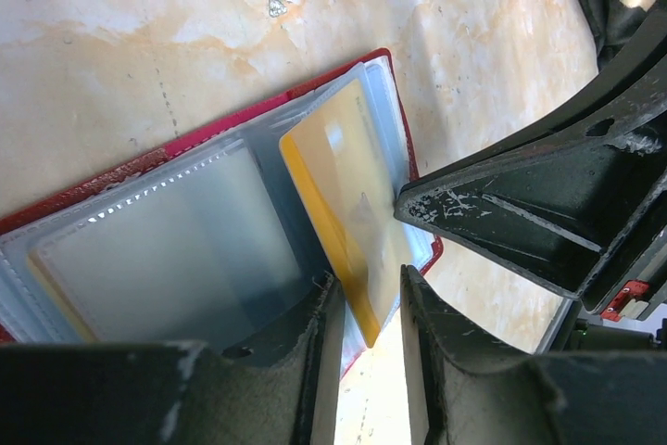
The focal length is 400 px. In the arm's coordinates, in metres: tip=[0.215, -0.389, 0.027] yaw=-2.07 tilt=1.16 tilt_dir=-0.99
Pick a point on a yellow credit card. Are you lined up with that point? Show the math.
Yellow credit card: at (347, 185)
Where the gripper would land, going straight down: (366, 274)
Gap right in the picture ~ -0.013 m
Gap up in the picture ~ 0.032 m
Picture right, in the arm's axes = (cos(yaw), sin(yaw)) = (cos(-2.07), sin(-2.07)) = (-0.479, -0.878)
Picture up, in the arm's axes = (-sin(yaw), cos(yaw)) = (0.878, -0.479)
Move = gap right * picture right + gap up * picture up = -0.013 * (-0.479, -0.878) + 0.032 * (0.878, -0.479) = (0.034, -0.004) m
New position = tip + move = (0.215, -0.389) + (0.034, -0.004) = (0.249, -0.393) m
Length of the move = sqrt(0.034**2 + (-0.004)**2) = 0.034 m
Lined up (within 0.02 m)? 0.034 >= 0.02, so no
